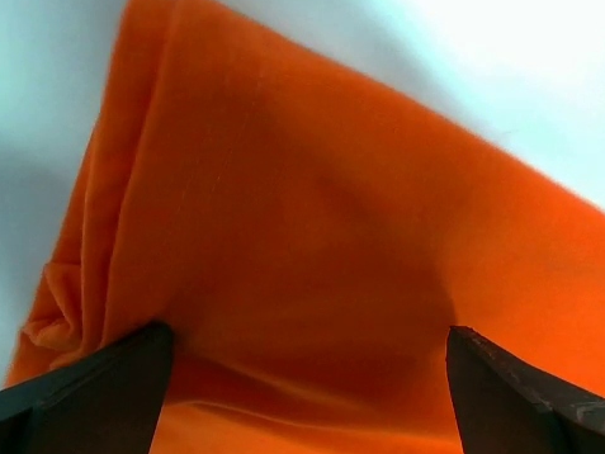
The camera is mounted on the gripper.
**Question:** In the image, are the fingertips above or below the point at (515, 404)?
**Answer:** Above.

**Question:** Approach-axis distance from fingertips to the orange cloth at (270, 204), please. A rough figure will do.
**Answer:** 0.01 m.

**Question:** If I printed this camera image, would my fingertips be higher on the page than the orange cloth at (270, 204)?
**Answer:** No.

